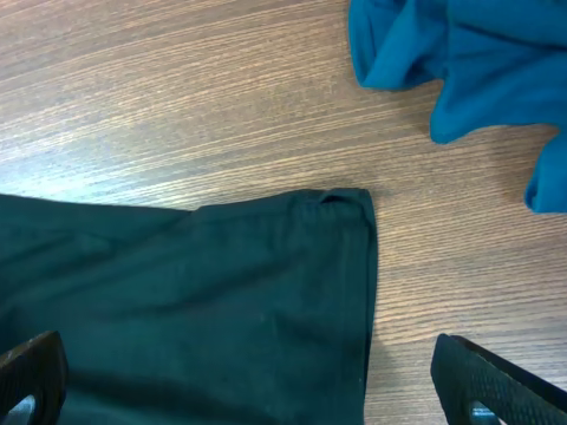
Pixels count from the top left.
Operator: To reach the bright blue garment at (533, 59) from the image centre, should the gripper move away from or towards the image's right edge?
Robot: Towards.
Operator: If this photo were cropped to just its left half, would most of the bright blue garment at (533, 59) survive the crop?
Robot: No.
